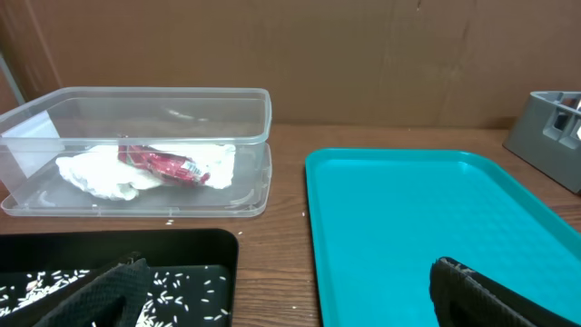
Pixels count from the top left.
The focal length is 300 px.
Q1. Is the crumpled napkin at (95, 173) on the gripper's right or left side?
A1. left

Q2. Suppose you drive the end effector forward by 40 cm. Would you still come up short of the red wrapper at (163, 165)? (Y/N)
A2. N

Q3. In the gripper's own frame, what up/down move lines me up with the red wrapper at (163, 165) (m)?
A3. down: 0.077 m

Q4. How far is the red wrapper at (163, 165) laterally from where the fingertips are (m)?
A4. left: 0.146 m

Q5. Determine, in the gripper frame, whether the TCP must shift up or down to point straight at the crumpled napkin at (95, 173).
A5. down

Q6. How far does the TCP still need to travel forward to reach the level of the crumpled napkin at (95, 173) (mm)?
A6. 236 mm

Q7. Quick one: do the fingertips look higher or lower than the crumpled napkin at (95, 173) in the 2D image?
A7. lower

